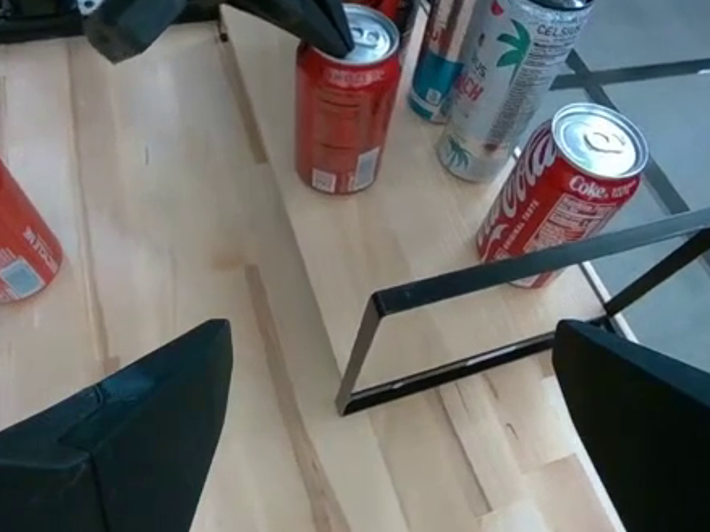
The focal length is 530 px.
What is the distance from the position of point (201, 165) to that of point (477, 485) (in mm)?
330

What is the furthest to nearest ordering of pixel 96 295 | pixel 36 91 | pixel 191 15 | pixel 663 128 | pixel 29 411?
pixel 663 128 > pixel 191 15 > pixel 36 91 > pixel 96 295 > pixel 29 411

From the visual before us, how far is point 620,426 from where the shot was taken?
0.282 feet

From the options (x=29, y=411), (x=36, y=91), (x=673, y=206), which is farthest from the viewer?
(x=673, y=206)

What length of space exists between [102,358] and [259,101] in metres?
0.233

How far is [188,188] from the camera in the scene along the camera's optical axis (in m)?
0.438

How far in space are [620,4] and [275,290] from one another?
2.296m

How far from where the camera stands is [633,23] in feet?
6.636

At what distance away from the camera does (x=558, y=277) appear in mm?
379

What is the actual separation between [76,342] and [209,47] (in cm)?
31.8

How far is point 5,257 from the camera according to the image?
1.079 ft

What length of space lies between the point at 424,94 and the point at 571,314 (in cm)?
20.5

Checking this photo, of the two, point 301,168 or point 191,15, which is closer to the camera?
point 301,168

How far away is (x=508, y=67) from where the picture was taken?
1.045 ft

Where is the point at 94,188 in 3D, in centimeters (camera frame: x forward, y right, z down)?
(42.8, -21.3, -6.4)

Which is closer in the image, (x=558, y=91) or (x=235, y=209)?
(x=235, y=209)

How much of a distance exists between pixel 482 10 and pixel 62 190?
13.76 inches

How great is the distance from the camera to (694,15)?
209.9 cm

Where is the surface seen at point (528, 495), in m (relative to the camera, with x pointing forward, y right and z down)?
(0.347, 0.114, 0.151)

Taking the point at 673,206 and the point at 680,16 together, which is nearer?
the point at 673,206

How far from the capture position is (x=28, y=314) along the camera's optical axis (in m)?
0.370

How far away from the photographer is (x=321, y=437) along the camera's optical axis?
0.352 m

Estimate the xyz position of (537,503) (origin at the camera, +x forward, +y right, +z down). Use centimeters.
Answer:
(34.5, 12.0, 15.5)
